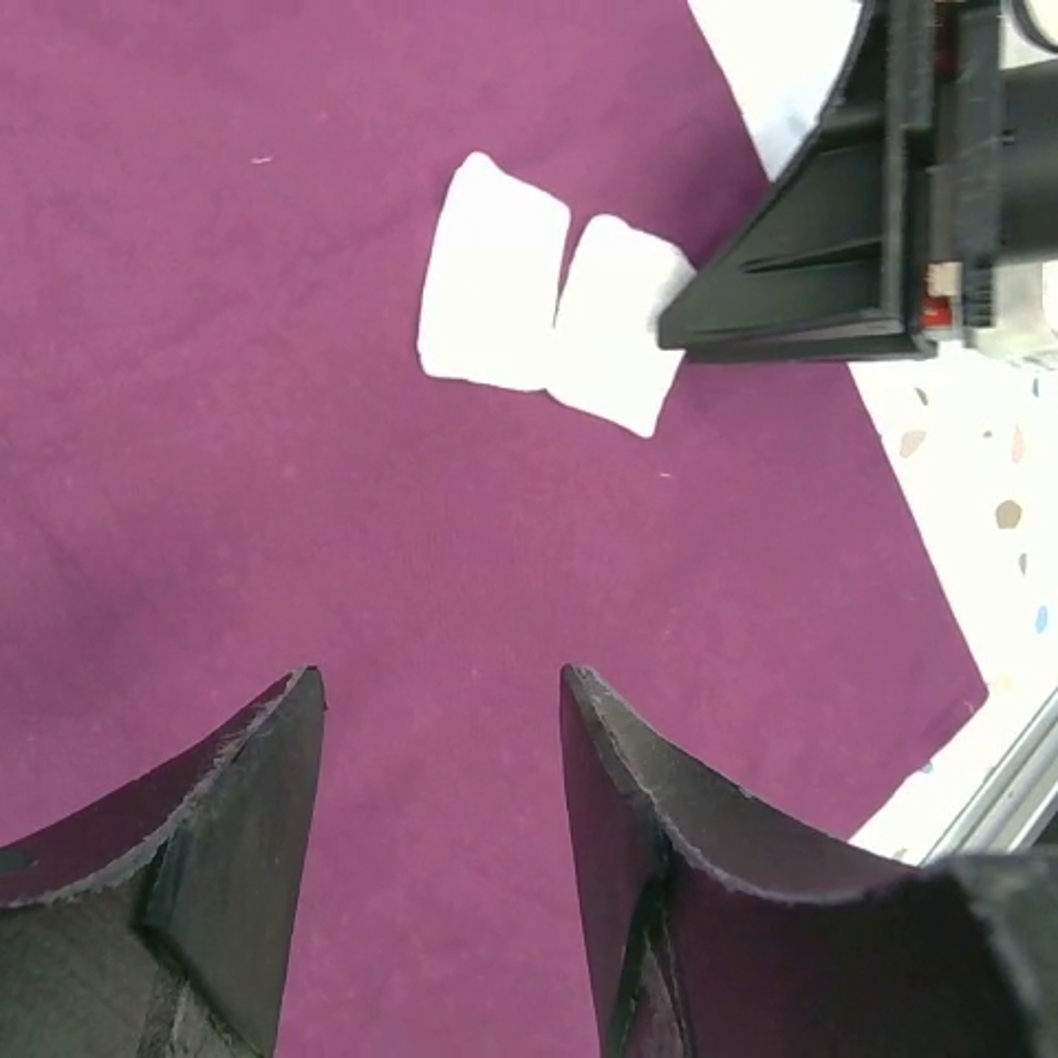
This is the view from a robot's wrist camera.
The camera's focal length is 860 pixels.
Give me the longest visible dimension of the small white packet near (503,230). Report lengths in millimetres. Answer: 73
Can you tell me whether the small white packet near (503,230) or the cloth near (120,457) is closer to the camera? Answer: cloth
